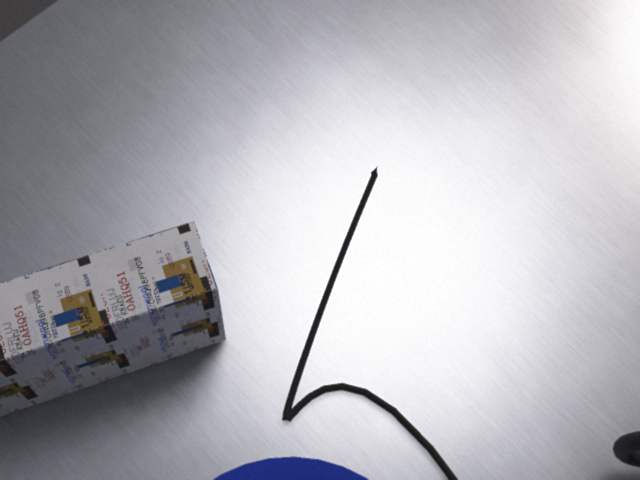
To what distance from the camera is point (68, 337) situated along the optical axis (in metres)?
0.553

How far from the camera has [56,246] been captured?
26.45 inches

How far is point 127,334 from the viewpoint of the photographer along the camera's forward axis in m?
0.579

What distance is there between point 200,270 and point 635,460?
26.0cm

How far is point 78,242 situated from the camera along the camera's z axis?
2.208ft

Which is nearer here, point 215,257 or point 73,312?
point 73,312

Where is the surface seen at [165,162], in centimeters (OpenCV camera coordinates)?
(-9.7, -4.9, 69.4)

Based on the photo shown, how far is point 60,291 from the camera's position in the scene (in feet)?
1.841

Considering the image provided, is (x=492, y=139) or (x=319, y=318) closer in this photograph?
(x=319, y=318)

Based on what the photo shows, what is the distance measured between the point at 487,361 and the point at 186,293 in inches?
7.75

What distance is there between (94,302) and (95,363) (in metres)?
0.059

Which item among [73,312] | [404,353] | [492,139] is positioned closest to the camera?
[73,312]

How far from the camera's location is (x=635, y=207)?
27.37 inches

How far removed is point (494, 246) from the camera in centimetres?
68.2

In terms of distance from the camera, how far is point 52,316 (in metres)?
0.556

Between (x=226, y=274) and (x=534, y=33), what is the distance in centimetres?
26.4

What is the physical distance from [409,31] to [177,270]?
26.3 centimetres

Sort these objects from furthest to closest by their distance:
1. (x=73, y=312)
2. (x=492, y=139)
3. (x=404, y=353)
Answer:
(x=492, y=139) → (x=404, y=353) → (x=73, y=312)

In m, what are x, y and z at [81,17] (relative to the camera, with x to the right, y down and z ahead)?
(-0.157, -0.147, 0.729)

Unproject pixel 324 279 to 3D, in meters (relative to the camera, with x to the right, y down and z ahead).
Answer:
(0.003, 0.024, 0.671)

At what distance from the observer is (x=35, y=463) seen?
0.625m

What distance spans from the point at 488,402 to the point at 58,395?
250mm
